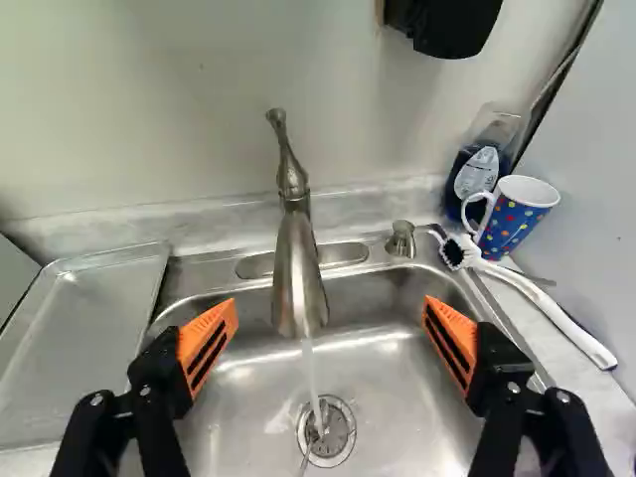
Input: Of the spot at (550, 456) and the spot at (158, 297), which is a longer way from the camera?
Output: The spot at (158, 297)
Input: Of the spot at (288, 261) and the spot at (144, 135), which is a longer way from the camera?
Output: The spot at (144, 135)
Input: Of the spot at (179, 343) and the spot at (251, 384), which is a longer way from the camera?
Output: The spot at (251, 384)
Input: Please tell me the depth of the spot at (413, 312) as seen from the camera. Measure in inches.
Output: Approximately 20.6 inches
